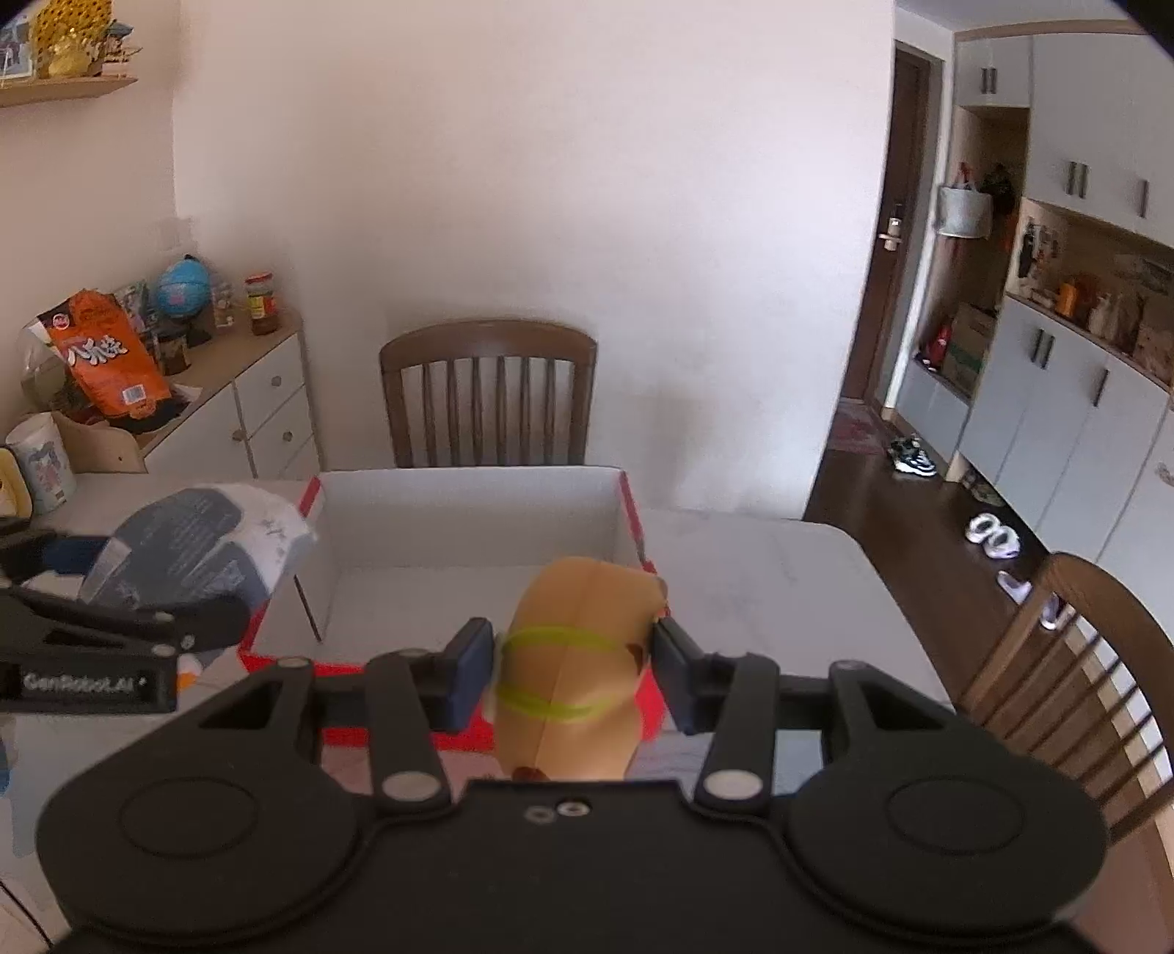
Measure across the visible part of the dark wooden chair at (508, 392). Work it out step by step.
Actual size ≈ 44.4 cm
Edges: (383, 394), (592, 391)
Size in the image = √((592 - 383)² + (394 - 391)²) = 209 px
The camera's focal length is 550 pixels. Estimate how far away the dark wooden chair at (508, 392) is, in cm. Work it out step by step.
Distance = focal length · actual size / size in the image = 550 · 44.4 / 209 = 116.8 cm
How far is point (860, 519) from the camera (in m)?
1.967
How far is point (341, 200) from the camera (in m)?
0.965
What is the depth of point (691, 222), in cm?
100.6
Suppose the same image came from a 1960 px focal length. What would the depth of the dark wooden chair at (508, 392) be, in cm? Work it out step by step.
Distance = focal length · actual size / size in the image = 1960 · 44.4 / 209 = 416.4 cm
